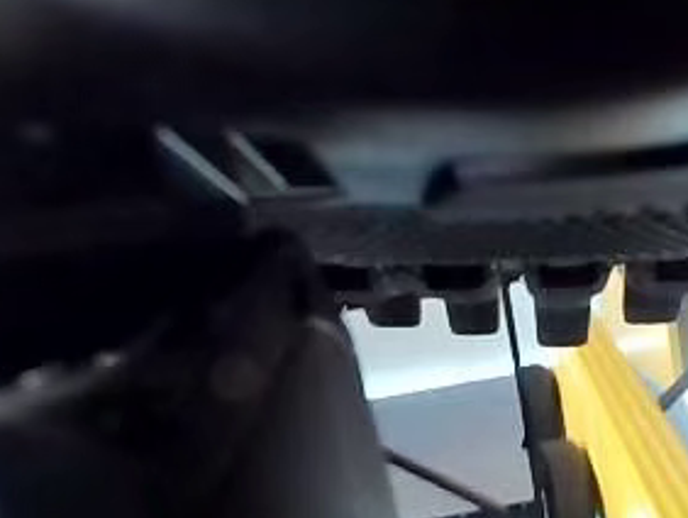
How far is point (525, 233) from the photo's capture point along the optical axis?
7.2cm

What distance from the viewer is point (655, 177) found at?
0.059m

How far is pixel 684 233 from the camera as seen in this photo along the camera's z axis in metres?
0.070

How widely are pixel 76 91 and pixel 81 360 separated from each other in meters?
0.019

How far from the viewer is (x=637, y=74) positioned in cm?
5.1

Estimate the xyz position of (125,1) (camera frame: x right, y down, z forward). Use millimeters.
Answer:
(-14, -16, 53)

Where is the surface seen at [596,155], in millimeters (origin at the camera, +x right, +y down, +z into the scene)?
(20, -8, 57)

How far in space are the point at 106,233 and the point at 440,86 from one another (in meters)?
0.028

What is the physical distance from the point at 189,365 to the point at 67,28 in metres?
0.024

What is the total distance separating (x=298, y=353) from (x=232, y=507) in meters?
0.013

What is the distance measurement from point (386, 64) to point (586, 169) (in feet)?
0.060

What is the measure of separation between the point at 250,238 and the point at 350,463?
21mm

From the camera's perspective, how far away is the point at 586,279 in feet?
0.389

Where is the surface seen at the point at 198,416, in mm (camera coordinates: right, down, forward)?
(-10, 11, 51)

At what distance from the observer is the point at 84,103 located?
0.193ft

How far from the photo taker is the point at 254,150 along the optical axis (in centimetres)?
6.1

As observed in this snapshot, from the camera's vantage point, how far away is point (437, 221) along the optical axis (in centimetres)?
7.0

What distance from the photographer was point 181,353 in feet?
0.168
